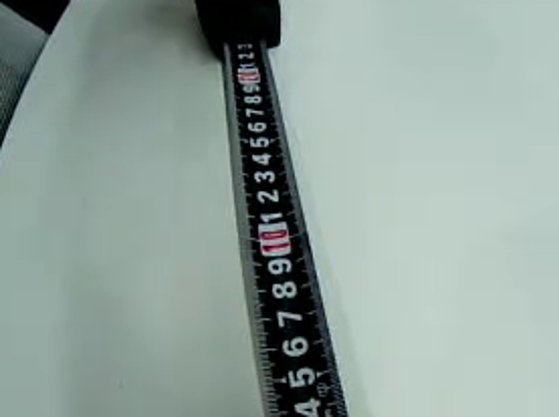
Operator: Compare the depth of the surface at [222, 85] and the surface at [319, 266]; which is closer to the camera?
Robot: the surface at [319, 266]
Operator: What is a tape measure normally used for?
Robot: It is normally used for measuring lengths and distances.
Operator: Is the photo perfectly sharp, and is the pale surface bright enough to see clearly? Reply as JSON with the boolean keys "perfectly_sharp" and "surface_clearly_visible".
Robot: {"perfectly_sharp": false, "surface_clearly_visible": true}
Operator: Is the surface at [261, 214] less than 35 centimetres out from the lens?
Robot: yes
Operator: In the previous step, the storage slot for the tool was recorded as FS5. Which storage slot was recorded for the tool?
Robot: The storage slot recorded for the tool was FS5.
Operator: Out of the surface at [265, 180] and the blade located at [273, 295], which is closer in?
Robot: the blade located at [273, 295]
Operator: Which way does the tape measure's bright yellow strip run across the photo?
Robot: The strip is black rather than yellow, and it runs from the top of the photo down to the bottom edge.
